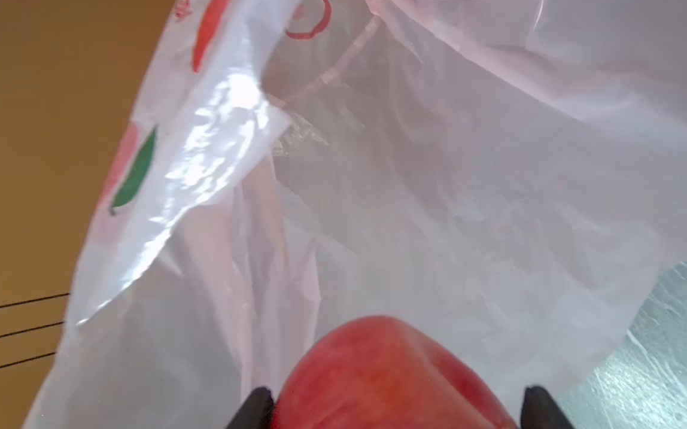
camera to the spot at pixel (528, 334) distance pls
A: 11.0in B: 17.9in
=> A
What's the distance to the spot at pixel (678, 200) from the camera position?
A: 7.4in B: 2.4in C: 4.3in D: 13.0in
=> A
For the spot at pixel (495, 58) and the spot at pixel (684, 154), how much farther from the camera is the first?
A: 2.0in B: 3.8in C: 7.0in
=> B
